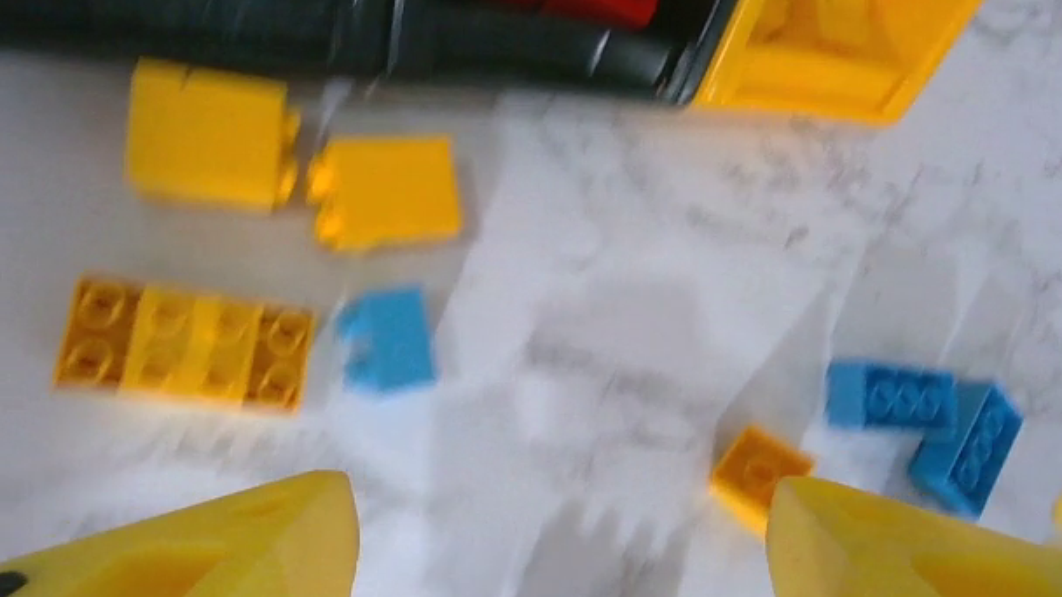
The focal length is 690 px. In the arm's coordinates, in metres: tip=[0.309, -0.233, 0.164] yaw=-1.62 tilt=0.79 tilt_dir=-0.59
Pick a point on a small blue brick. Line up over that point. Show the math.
Small blue brick: at (956, 465)
Going straight down, the gripper lands at: (357, 441)
Gap right in the picture ≈ 0.279 m
Gap up in the picture ≈ -0.016 m
Picture right, in the arm's axes = (cos(yaw), sin(yaw)) = (cos(-1.62), sin(-1.62)) = (-0.049, -0.999)
Picture up, in the arm's axes = (-sin(yaw), cos(yaw)) = (0.999, -0.049)
Move = gap right × picture right + gap up × picture up = 0.279 × (-0.049, -0.999) + (-0.016) × (0.999, -0.049) = (-0.030, -0.278) m
New position = tip + move = (0.309, -0.233) + (-0.030, -0.278) = (0.279, -0.511) m
Length of the move = √((-0.030)² + (-0.278)²) = 0.280 m
Lined up before the move (within 0.02 m)? 0.280 ≥ 0.02, so no
